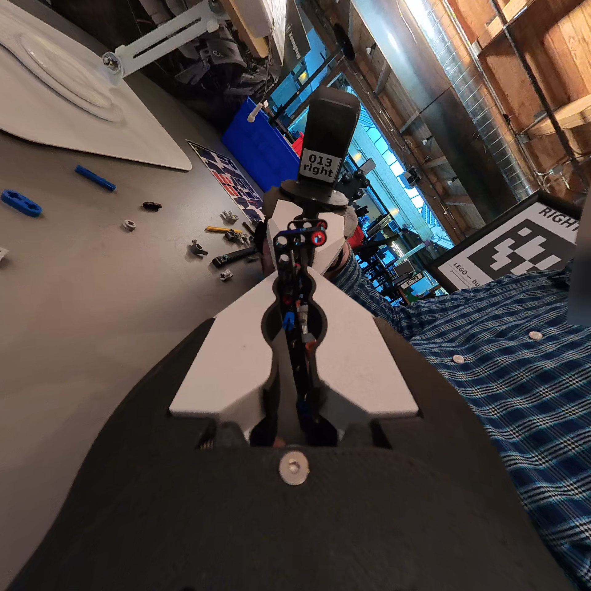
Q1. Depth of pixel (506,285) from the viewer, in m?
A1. The camera is 0.384 m from pixel (506,285).

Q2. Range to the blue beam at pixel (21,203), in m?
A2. About 0.129 m from the camera.

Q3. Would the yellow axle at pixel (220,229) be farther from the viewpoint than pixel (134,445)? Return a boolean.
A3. true

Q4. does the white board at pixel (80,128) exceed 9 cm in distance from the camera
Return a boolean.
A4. true

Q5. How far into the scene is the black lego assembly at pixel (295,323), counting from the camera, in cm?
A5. Depth: 12.0 cm.

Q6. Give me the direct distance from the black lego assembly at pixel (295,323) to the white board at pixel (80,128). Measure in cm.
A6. Straight line: 24.2 cm.

